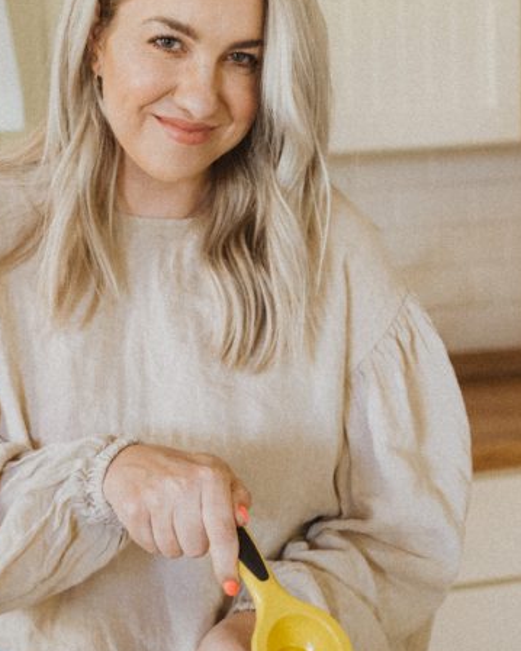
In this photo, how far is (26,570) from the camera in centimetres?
126

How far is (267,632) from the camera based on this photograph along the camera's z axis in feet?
3.64

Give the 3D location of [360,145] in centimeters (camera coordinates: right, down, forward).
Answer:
(17, -31, 275)

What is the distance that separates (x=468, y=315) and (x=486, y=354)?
9 centimetres

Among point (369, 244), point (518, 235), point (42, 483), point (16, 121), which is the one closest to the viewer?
point (42, 483)

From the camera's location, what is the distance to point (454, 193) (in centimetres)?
314

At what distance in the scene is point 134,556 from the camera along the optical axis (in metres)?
1.39

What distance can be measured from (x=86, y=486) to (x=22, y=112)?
127cm

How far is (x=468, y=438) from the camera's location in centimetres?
143

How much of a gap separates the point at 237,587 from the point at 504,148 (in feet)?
6.97

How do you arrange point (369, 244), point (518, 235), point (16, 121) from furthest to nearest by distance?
point (518, 235)
point (16, 121)
point (369, 244)

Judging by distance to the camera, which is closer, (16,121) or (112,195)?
(112,195)

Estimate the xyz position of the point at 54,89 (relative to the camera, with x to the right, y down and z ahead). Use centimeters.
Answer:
(-19, -22, 144)

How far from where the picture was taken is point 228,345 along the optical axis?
1.42m

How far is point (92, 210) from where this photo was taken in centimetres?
142

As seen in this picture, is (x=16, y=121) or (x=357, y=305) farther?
(x=16, y=121)

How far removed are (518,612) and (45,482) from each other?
1.44 meters

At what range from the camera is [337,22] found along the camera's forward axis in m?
2.71

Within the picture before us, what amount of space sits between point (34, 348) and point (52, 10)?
1.27 metres

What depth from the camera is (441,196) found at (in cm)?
313

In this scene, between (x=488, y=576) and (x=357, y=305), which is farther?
(x=488, y=576)

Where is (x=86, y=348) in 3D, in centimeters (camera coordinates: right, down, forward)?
(-16, 2, 141)

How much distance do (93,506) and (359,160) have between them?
6.19ft
